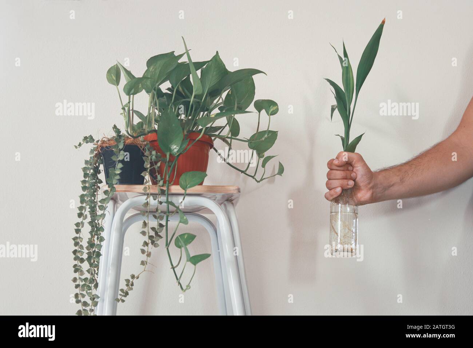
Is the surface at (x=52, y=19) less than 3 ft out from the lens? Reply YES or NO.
NO
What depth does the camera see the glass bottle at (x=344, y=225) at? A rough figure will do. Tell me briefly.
The glass bottle at (x=344, y=225) sits about 4 ft away.
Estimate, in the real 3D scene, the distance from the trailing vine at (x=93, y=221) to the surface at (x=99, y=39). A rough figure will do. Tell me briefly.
Somewhere around 2 ft.
